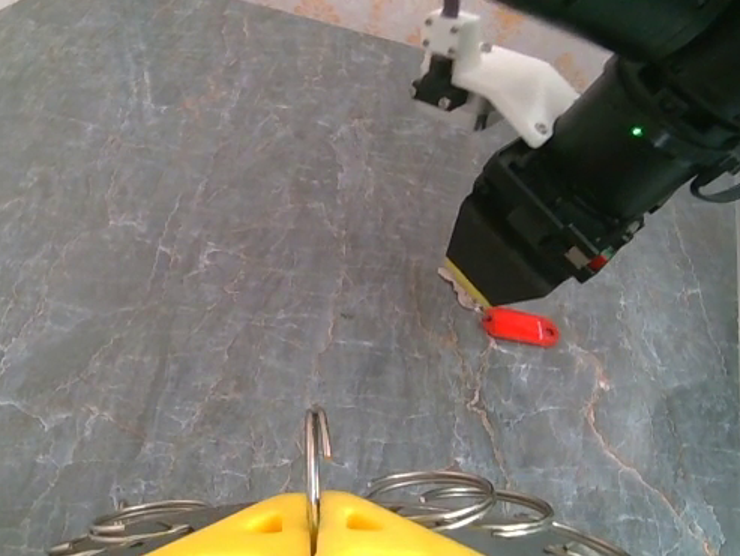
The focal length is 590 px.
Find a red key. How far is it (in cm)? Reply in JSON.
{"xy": [508, 325], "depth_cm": 35.9}
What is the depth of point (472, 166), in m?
0.472
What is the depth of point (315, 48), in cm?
58.3
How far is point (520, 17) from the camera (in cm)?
58.8
